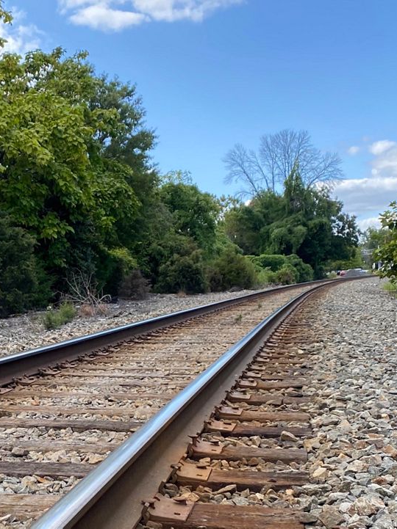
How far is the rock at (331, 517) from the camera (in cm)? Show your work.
Edges: (322, 507), (340, 527)
Physical span: about 10.5 cm
Span in pixels = sqrt((340 - 322)^2 + (527 - 507)^2) = 27 px
Focal length: about 600 px
Distance from the camera = focal length * physical span / span in pixels = 600 * 10.5 / 27 = 233.3 cm
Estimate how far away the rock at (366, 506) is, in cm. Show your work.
Edges: (351, 509), (383, 501)
Physical span: about 13.5 cm
Span in pixels = sqrt((383 - 351)^2 + (509 - 501)^2) = 33 px
Distance from the camera = focal length * physical span / span in pixels = 600 * 13.5 / 33 = 245.5 cm
